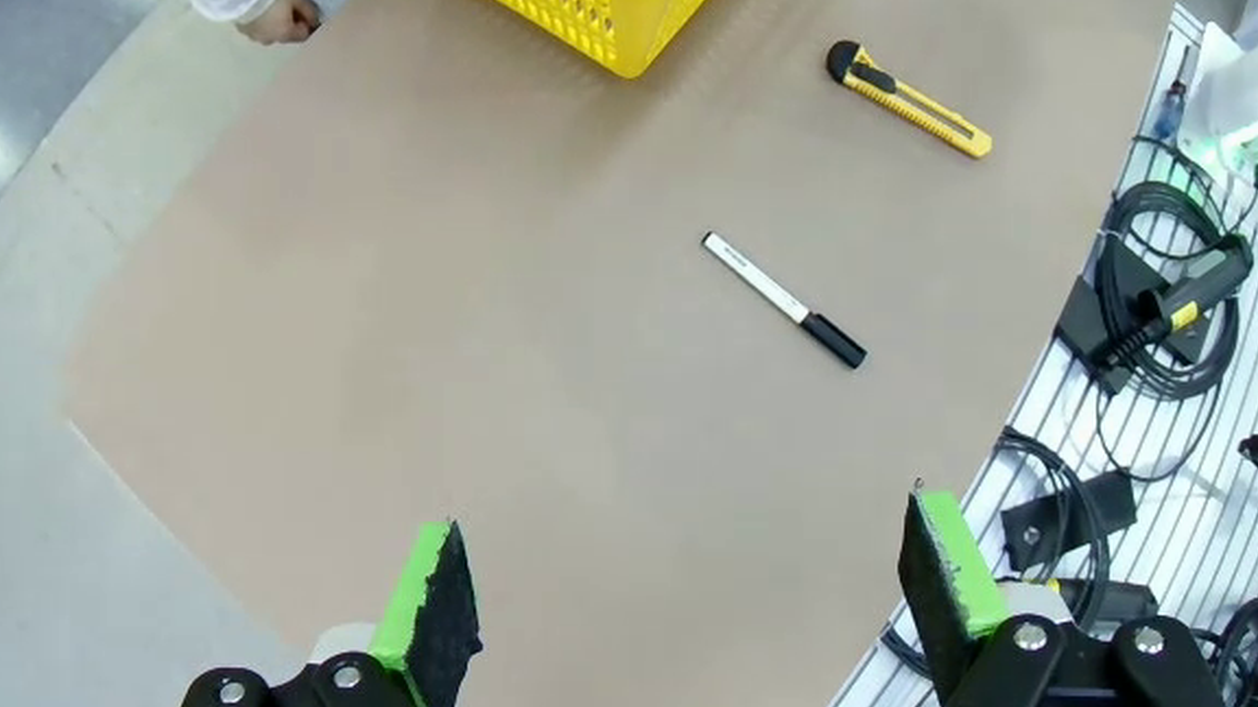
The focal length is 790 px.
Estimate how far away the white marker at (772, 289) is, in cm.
53.6
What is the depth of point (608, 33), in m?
0.493
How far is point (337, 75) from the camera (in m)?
0.561
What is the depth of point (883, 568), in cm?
49.2
